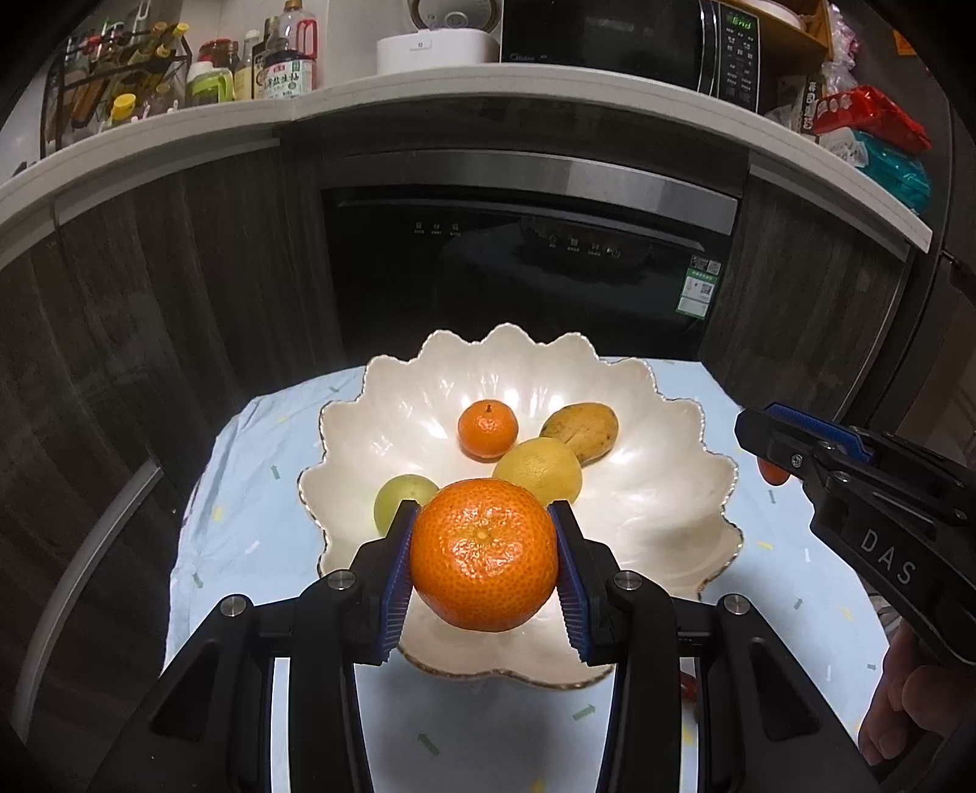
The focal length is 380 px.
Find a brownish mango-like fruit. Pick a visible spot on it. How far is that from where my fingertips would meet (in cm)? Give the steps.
Where the fingertips would meet: pixel (483, 512), depth ≈ 13.1 cm
Brownish mango-like fruit: pixel (580, 432), depth ≈ 27.9 cm
Forward = object depth − fingertip depth = 27.9 − 13.1 = 14.8 cm
Right of the fingertips ≈ 7.4 cm
Down from the fingertips ≈ -2.1 cm
Total distance = √(forward² + right² + down²) = √(14.8² + 7.4² + (-2.1)²) = 16.7 cm
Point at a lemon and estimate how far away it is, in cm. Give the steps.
Position in the image: (538, 470)
Opposite edges: (510, 450), (580, 490)
Apparent size = √((580 − 510)² + (490 − 450)²) = 81 px
True size ≈ 5.3 cm
Depth = focal length × true size / apparent size = 380 × 5.3 / 81 = 24.9 cm
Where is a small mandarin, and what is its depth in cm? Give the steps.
Position in the image: (488, 429)
Opposite edges: (462, 451), (510, 408)
Apparent size = √((510 − 462)² + (451 − 408)²) = 64 px
True size ≈ 5.0 cm
Depth = focal length × true size / apparent size = 380 × 5.0 / 64 = 29.7 cm
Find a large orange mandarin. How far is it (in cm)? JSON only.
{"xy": [484, 554], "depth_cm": 8.8}
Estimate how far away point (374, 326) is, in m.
0.617
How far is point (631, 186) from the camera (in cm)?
36.1
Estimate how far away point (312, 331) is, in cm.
62.0
